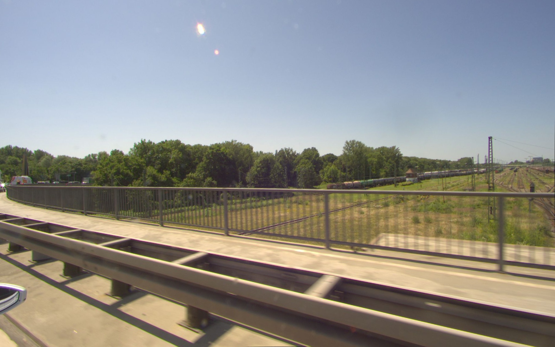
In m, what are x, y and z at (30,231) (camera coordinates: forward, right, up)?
(4.03, -3.51, -0.71)

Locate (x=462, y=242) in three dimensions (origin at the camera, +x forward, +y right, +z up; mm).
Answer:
(34221, 22290, -7328)

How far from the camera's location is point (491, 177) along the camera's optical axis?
151 feet

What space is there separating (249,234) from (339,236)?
14091mm

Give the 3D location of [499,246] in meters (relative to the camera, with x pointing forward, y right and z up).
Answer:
(32.46, 25.37, -7.40)

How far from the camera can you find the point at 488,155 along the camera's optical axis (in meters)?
46.0

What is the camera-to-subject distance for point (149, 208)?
775cm

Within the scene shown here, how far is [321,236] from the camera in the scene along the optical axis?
42.3 metres

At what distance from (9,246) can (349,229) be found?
45428mm

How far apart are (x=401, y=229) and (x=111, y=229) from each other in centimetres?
4560

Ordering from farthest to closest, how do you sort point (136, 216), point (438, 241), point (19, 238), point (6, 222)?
1. point (438, 241)
2. point (136, 216)
3. point (6, 222)
4. point (19, 238)

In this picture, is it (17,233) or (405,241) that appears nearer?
(17,233)

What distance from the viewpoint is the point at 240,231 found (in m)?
48.9

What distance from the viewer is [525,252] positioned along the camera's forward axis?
2930cm

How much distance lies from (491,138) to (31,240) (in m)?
56.9

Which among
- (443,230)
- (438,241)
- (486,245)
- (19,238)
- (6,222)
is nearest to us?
(19,238)

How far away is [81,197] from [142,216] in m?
4.37

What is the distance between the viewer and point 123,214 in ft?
28.0

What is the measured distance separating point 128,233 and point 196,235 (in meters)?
40.4

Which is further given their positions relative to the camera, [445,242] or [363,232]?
[363,232]

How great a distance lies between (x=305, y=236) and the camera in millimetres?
42780

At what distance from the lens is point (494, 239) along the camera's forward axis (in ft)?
116
